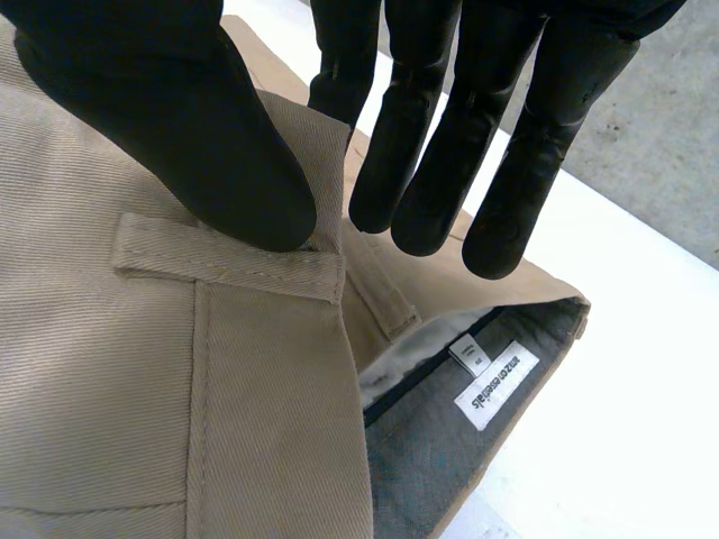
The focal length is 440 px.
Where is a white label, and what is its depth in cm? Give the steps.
Pixel: (480, 401)
Opposite edges: (485, 372), (509, 395)
Span in pixels = √((509 − 485)² + (395 − 372)²) = 33 px
True span ≈ 1.6 cm
Depth = focal length × true span / span in pixels = 440 × 1.6 / 33 = 21.3 cm
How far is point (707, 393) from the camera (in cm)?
29.5
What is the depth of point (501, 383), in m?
0.219
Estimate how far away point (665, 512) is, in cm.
19.7
